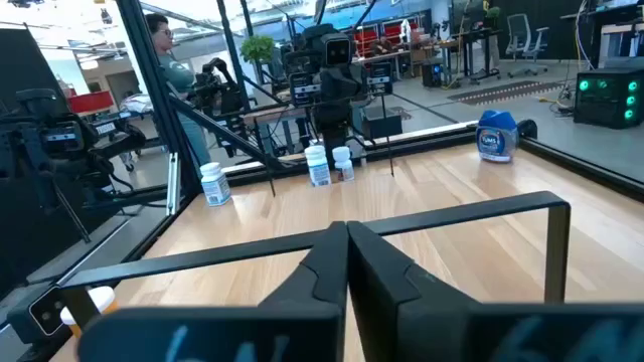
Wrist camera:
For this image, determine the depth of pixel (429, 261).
15.1 in
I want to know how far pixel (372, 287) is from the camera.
2.9 in
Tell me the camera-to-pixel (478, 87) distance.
157.5 in
